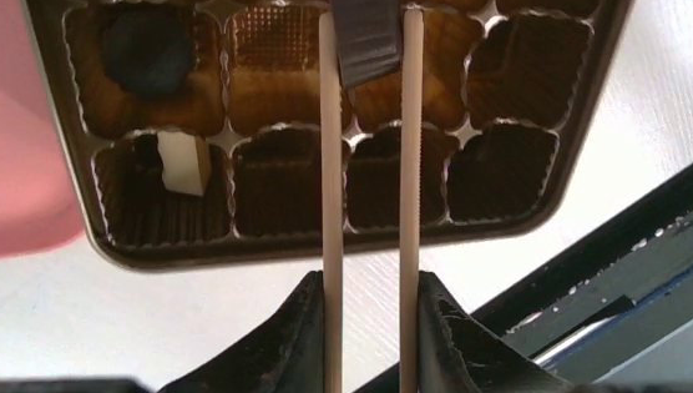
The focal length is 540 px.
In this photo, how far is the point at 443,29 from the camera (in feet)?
0.656

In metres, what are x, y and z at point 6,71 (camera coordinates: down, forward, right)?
(-0.045, 0.200, -0.122)

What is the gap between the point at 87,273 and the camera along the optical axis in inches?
10.20

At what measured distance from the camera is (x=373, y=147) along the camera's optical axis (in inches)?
8.63

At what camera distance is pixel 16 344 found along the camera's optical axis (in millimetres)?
275

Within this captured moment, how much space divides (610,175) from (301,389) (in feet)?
0.888

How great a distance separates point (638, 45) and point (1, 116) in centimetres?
27.8

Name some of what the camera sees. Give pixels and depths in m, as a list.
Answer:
- dark round chocolate (146, 49): 0.182 m
- dark brown chocolate (365, 14): 0.116 m
- square tan tin (459, 70): 0.197 m

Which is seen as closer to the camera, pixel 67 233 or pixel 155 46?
pixel 155 46

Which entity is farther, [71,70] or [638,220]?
[638,220]

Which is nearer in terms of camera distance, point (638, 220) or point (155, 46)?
point (155, 46)

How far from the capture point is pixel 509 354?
3.32 inches

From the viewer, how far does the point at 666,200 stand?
32.5cm

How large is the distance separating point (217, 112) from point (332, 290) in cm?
8.4

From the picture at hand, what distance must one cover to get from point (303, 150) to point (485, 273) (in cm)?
14.9

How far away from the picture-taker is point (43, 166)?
0.732 feet

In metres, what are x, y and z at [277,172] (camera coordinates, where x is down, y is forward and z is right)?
(-0.010, 0.234, -0.029)

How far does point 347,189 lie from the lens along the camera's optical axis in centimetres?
21.6
